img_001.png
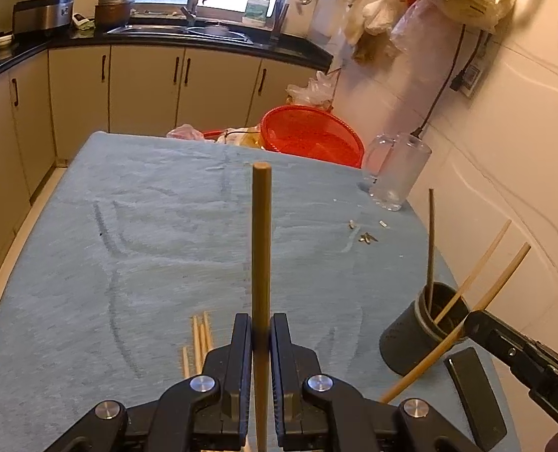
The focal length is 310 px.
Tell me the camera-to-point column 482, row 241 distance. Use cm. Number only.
57.3

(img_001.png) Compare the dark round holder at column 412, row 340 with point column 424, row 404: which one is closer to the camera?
point column 424, row 404

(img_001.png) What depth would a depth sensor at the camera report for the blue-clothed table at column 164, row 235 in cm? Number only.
39.6

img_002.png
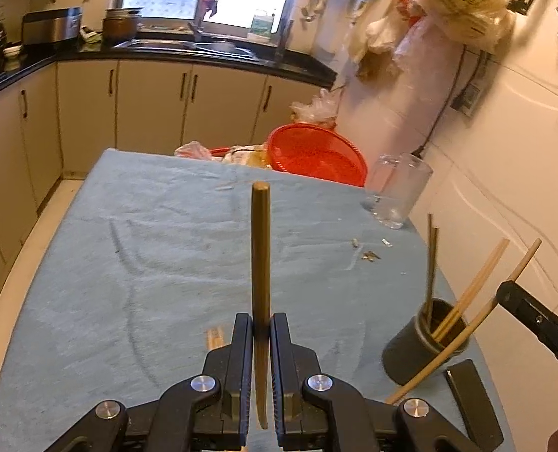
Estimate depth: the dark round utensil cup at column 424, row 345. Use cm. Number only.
30.6

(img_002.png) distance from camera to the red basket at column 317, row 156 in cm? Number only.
111.7

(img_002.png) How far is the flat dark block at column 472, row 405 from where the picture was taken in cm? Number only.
33.2

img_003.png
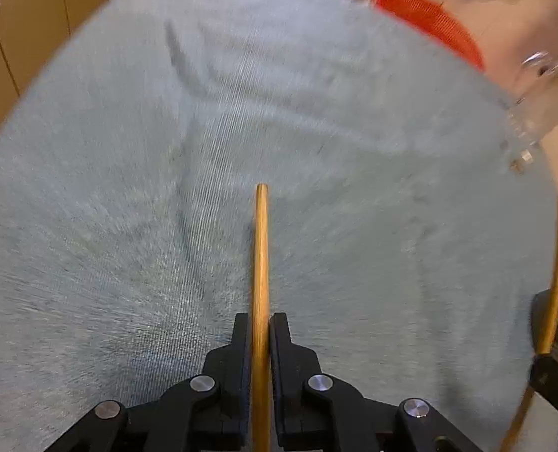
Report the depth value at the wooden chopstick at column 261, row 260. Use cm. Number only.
13.9

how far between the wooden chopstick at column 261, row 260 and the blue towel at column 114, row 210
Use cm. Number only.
8.3

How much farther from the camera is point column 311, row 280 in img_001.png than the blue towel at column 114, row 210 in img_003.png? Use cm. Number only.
26.6

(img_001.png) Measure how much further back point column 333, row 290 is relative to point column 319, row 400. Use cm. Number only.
34.0

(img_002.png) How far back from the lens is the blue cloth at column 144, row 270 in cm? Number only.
37.9

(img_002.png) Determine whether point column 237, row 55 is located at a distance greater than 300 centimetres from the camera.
no

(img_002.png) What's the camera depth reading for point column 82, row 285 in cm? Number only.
32.8

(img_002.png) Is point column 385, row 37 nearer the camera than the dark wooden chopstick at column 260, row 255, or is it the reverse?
dark wooden chopstick at column 260, row 255

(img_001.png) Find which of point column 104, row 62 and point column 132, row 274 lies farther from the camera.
point column 104, row 62

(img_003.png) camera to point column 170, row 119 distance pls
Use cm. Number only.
18.0

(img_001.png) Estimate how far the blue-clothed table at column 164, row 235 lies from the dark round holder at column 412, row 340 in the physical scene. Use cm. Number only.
33.9

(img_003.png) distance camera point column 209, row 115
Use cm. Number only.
19.0

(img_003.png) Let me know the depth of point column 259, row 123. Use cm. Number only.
19.9

